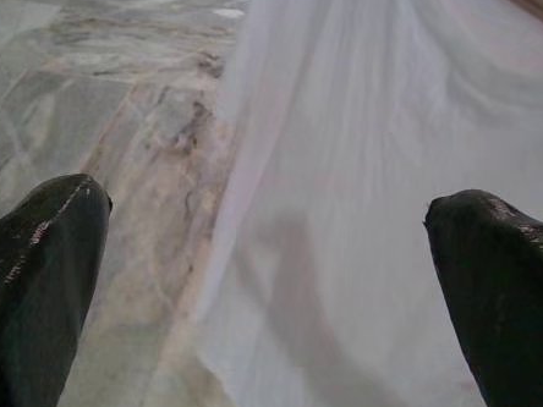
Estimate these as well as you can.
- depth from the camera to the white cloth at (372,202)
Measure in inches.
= 16
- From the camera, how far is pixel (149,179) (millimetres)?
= 1081
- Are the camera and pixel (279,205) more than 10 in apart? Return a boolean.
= true
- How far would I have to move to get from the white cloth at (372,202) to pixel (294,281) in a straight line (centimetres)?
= 17
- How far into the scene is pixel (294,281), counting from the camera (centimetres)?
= 53
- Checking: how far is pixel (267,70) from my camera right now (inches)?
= 20
